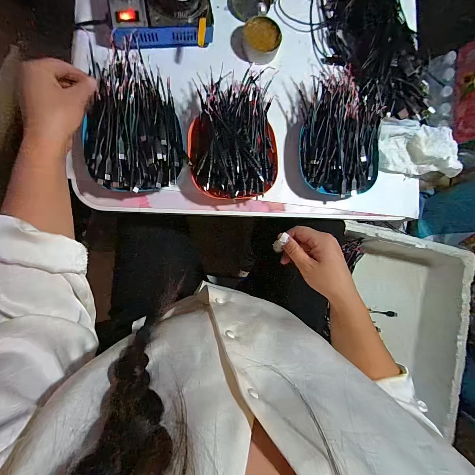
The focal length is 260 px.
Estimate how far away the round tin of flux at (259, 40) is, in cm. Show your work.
Edge pixels: (261, 16), (261, 65)
Physical span ≈ 8.2 cm
Span in the image = 65 − 16 = 49 px
Distance from the camera = focal length × physical span / span in the image = 260 × 8.2 / 49 = 43.5 cm
